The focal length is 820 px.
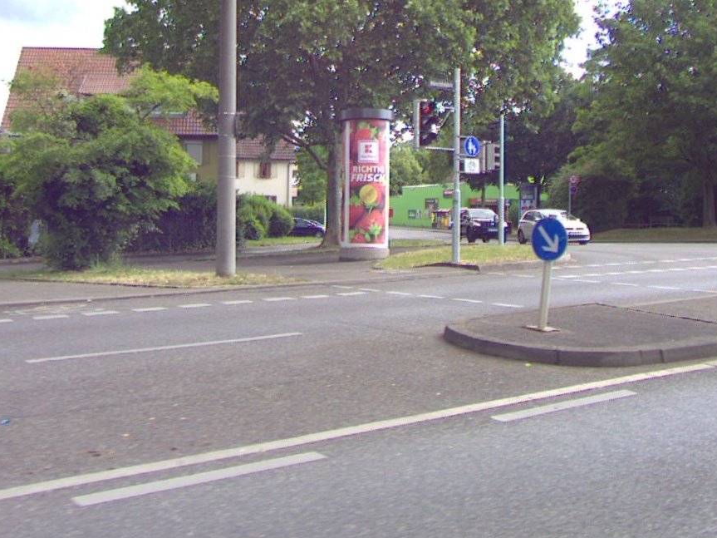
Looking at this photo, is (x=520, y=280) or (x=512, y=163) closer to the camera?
(x=520, y=280)

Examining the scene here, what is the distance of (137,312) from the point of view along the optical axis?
9.65 metres

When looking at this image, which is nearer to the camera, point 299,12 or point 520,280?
point 520,280

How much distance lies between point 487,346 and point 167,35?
73.5 feet

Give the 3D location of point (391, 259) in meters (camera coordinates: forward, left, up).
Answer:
(19.55, -0.69, 0.21)

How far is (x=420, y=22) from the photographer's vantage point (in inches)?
971

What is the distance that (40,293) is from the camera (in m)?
11.4

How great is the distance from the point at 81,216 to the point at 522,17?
1690cm

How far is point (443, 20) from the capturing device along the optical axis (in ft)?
78.4

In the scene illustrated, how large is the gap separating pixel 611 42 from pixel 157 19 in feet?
90.2

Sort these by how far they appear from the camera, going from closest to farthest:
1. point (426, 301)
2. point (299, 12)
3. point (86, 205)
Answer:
point (426, 301) → point (86, 205) → point (299, 12)

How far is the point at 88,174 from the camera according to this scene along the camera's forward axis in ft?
62.3

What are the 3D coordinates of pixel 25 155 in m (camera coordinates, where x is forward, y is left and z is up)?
(17.80, 7.68, 2.47)

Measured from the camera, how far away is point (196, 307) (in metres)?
10.3

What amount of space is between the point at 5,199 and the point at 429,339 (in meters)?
21.9

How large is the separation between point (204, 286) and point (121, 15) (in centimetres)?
1799

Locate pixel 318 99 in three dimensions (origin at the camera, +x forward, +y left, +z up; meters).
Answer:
(31.49, 1.57, 6.30)

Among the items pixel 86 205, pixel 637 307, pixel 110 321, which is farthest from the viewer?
pixel 86 205

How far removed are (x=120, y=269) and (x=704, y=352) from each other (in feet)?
39.1

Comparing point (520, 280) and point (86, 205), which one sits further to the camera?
point (86, 205)

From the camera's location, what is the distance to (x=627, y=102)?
142 feet

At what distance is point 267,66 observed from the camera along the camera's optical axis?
25.4 m

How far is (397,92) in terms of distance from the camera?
25127mm
